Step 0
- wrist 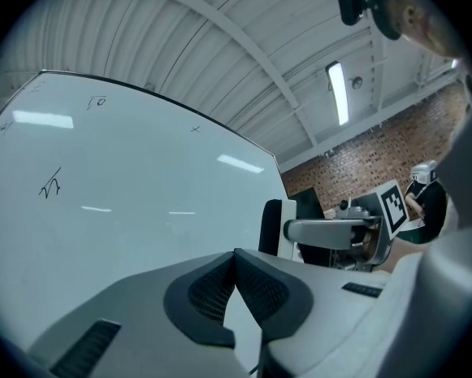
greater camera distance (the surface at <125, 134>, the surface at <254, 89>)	surface at <254, 89>
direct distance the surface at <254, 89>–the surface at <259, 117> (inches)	18
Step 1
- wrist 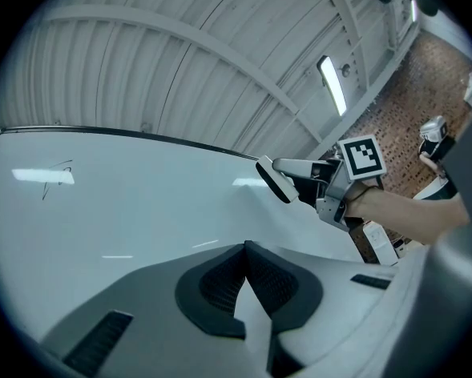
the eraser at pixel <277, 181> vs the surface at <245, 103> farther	surface at <245, 103>
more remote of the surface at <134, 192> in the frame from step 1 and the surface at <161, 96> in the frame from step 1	surface at <161, 96> in the frame from step 1
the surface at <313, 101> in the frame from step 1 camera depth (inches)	55
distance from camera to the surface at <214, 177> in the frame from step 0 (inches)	14
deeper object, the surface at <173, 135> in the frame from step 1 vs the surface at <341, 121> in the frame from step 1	surface at <341, 121> in the frame from step 1
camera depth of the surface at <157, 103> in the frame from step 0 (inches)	12
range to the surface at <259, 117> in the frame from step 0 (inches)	69
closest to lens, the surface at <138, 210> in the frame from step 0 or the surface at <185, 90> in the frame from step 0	surface at <138, 210> in the frame from step 0
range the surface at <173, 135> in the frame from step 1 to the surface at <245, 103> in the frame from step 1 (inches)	37
